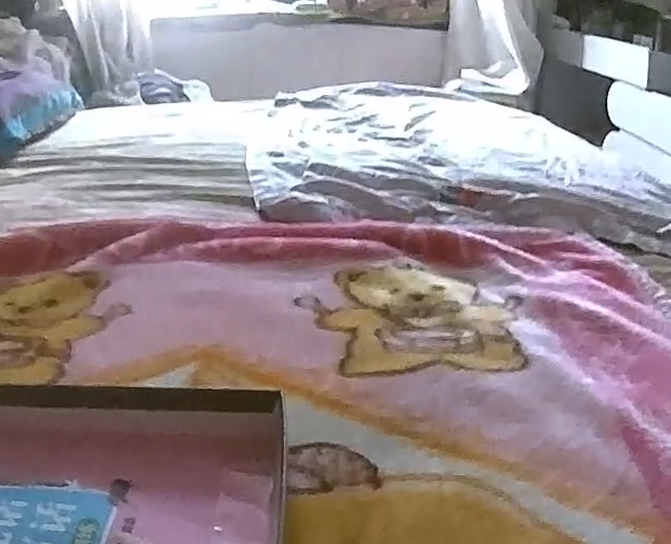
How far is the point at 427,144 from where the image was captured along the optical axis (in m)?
1.232

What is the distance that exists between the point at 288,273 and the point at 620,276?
0.381 m

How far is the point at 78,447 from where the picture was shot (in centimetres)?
39.3

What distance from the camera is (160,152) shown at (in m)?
1.186

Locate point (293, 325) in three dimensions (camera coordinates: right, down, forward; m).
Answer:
(-0.037, 0.047, 0.559)

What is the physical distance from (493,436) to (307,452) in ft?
0.437

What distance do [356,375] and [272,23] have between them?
2516 mm

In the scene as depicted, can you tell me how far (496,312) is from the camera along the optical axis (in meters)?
0.602

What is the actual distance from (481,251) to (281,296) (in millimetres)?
252

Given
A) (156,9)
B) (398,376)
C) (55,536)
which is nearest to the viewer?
(55,536)

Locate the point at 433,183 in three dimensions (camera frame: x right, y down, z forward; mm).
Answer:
(141, -126, 899)

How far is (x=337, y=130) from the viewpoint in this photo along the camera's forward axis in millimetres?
1302

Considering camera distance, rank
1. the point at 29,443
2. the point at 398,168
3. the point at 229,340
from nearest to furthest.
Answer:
the point at 29,443 < the point at 229,340 < the point at 398,168

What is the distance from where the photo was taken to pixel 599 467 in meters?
0.403

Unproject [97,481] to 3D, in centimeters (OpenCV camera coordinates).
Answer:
(-14.7, 13.0, 36.3)

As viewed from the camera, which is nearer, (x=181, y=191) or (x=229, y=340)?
(x=229, y=340)

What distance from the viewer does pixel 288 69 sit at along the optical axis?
2.769m

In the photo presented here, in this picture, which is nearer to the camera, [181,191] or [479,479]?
[479,479]

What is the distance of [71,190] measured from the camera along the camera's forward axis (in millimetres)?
971

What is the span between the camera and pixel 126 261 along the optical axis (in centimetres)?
67.4

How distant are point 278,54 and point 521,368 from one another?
2.491 meters

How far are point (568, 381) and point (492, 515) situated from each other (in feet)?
0.577

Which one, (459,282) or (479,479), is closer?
(479,479)
